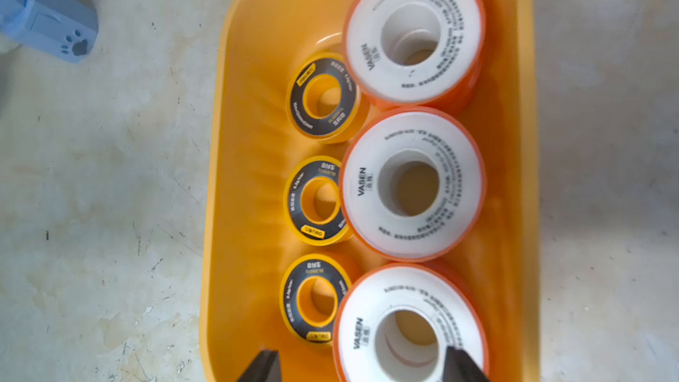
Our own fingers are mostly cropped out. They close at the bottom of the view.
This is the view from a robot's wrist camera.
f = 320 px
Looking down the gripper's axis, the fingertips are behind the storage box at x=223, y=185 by 9.9 cm.
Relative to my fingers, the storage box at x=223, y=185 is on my left.
